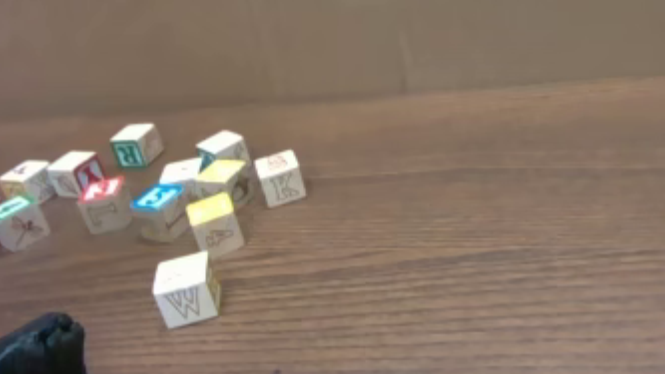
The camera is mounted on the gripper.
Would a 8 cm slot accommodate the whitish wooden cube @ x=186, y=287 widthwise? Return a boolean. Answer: true
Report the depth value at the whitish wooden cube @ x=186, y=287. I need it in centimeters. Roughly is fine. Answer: Approximately 38 cm.
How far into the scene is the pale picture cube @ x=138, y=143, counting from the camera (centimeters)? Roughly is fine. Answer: Roughly 59 cm.
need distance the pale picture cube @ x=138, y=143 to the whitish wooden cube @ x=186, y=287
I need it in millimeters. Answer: About 250 mm, straight-line.
